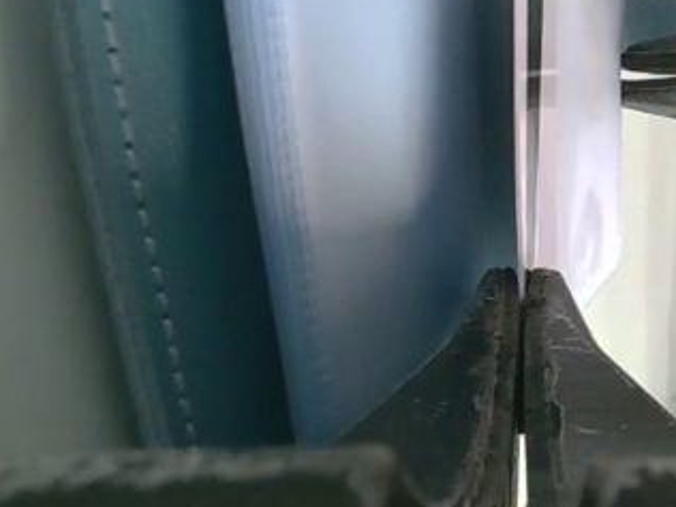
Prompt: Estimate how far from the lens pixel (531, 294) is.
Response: 5.1 inches

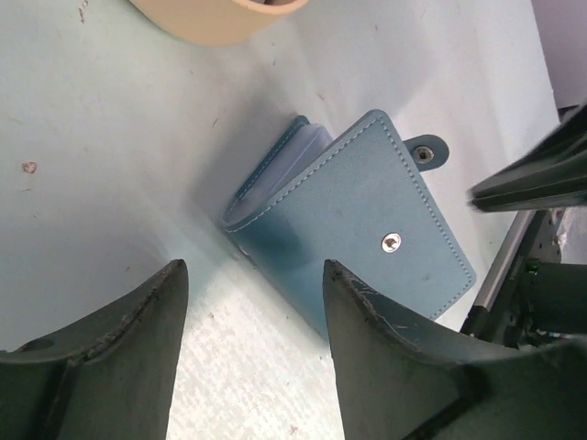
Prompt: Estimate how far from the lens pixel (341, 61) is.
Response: 8.9 inches

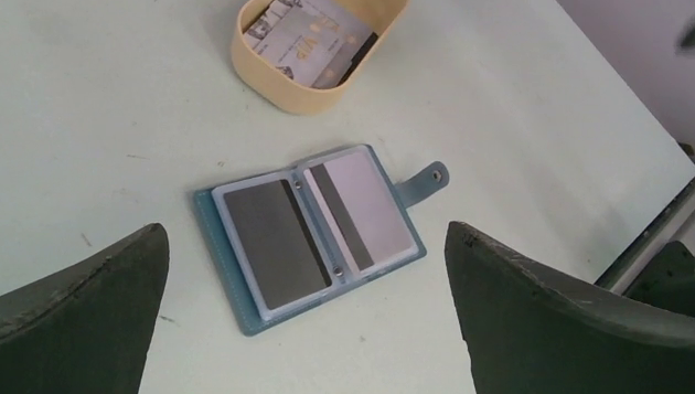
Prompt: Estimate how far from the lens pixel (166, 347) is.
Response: 11.2 inches

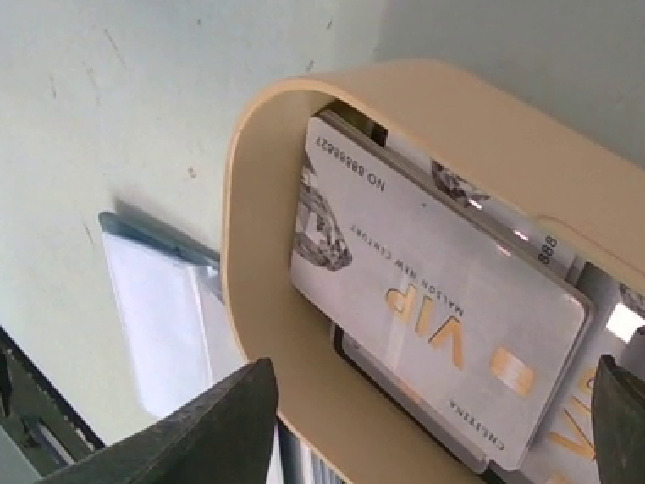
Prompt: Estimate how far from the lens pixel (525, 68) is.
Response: 6.3 inches

